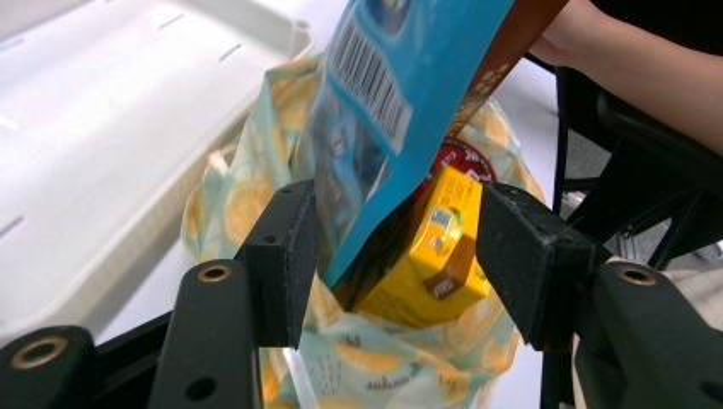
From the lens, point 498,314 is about 196 millimetres away.
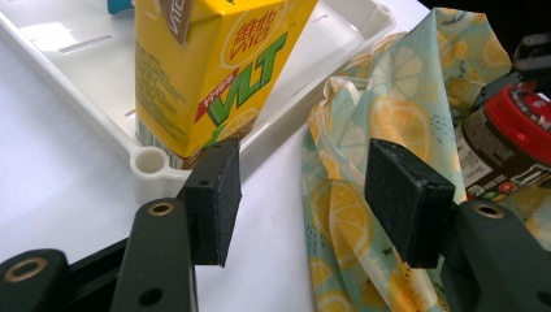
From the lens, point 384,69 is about 178 millimetres away.
